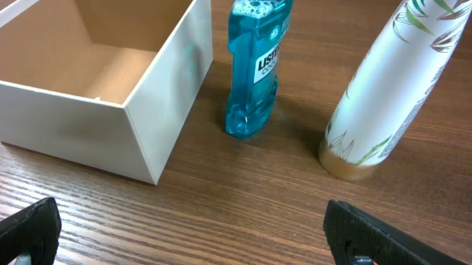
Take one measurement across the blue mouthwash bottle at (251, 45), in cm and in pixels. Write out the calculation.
Physical size ~ 3.9 cm
Endpoints: (228, 41), (279, 50)
Apparent size = sqrt((279 - 228)**2 + (50 - 41)**2) = 52 px
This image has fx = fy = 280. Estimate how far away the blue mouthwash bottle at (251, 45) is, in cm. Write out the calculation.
Depth = focal length * physical size / apparent size = 280 * 3.9 / 52 = 21.0 cm
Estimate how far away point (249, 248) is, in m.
0.203
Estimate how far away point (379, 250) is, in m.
0.069
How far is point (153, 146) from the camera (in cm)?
21.8
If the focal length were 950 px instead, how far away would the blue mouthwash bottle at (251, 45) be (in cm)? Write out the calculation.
Depth = focal length * physical size / apparent size = 950 * 3.9 / 52 = 71.2 cm
